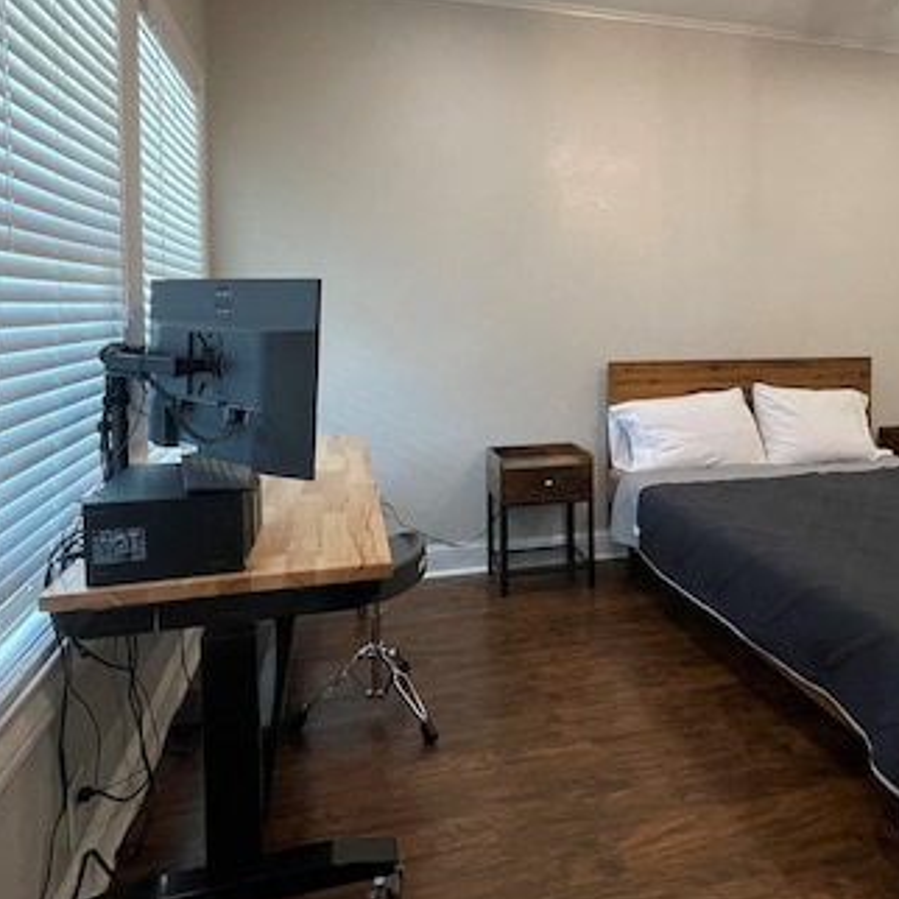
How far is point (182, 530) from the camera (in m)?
1.310
